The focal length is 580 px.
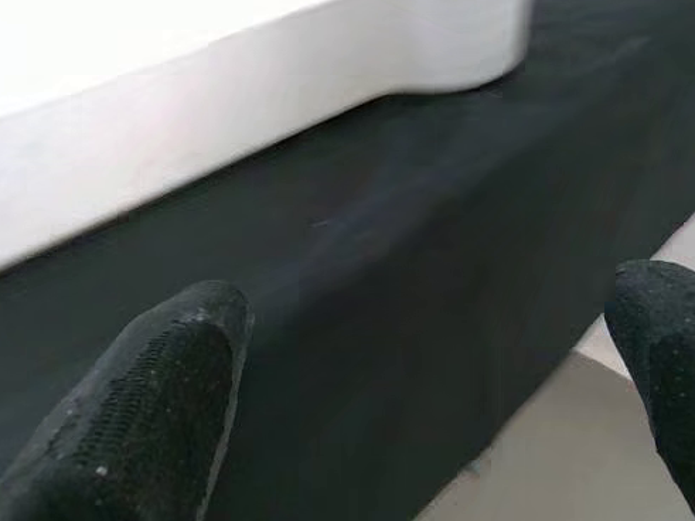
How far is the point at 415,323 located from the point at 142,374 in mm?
128

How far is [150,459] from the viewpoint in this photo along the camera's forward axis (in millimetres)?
67

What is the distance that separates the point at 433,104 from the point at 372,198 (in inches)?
2.48

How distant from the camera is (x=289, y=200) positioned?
0.201 m

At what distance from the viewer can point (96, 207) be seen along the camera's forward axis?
185 millimetres

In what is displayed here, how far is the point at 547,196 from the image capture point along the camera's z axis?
222 mm

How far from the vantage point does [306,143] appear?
22.2 centimetres

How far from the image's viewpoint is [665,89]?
10.48 inches

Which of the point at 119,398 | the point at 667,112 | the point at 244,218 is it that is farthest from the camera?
the point at 667,112

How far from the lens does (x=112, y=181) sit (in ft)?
0.606

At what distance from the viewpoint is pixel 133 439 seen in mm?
66

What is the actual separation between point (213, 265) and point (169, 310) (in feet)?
0.316

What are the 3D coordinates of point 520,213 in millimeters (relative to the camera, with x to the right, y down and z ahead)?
(65, -18, 213)

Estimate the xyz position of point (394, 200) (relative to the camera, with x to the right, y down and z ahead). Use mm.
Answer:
(17, -21, 199)

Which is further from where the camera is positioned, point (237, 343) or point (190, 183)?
point (190, 183)

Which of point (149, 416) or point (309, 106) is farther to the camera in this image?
point (309, 106)

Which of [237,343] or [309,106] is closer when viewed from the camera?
[237,343]

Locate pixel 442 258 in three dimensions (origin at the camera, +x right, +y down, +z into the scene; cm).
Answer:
(3.2, -0.1, 19.3)

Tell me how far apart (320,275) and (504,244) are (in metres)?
0.075

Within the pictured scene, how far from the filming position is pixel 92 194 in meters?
0.183

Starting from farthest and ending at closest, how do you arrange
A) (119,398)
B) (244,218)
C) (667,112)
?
(667,112) > (244,218) > (119,398)

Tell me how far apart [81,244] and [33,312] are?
2.6cm

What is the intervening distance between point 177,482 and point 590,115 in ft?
0.719
